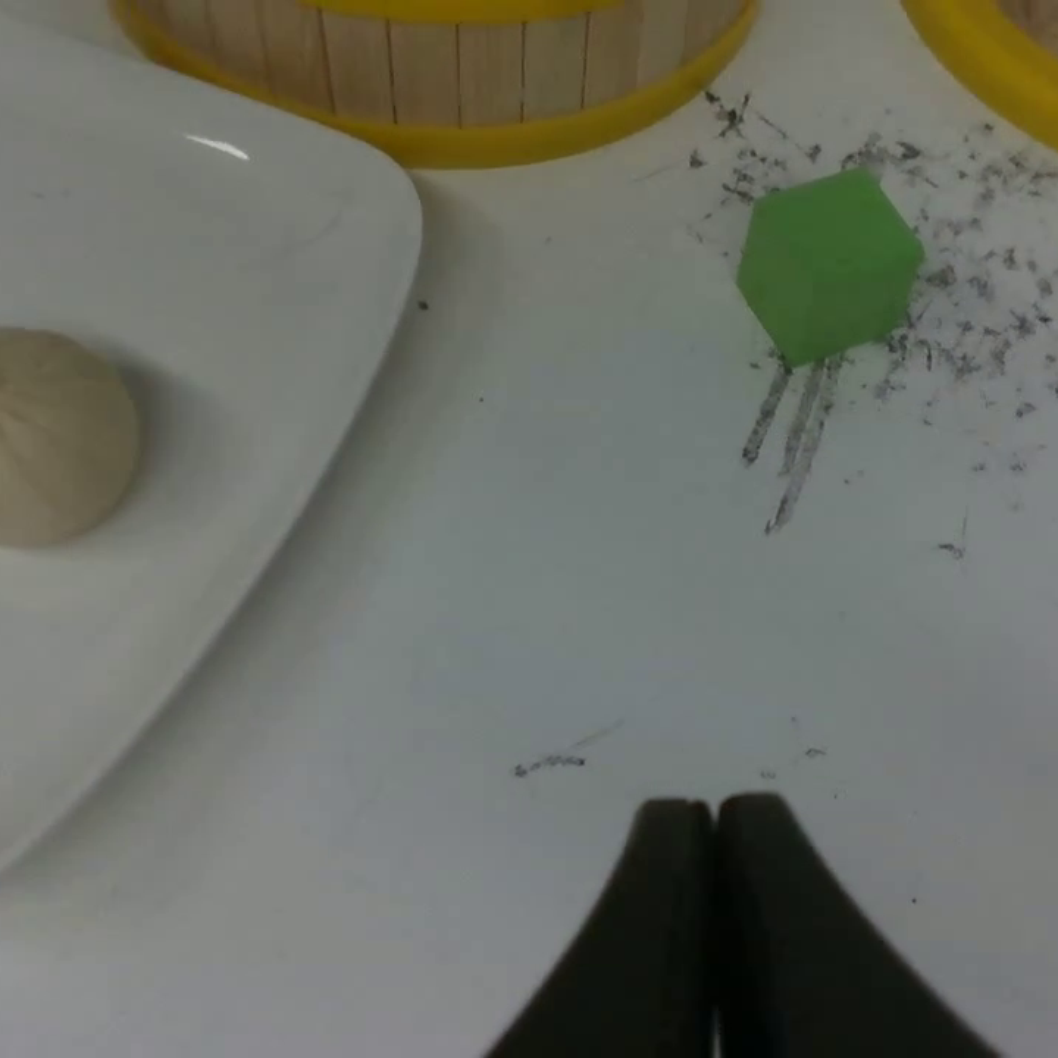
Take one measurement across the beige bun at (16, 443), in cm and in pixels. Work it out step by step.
Physical size ≈ 4.9 cm
Edge pixels: (16, 328), (16, 548)
Apparent size = 548 − 328 = 220 px
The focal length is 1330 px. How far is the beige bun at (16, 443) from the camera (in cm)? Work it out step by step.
Depth = focal length × physical size / apparent size = 1330 × 4.9 / 220 = 29.6 cm
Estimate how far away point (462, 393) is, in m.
0.35
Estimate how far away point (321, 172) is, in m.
0.36
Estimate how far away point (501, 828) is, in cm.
29.6
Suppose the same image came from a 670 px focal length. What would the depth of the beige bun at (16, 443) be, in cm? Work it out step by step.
Depth = focal length × physical size / apparent size = 670 × 4.9 / 220 = 14.9 cm
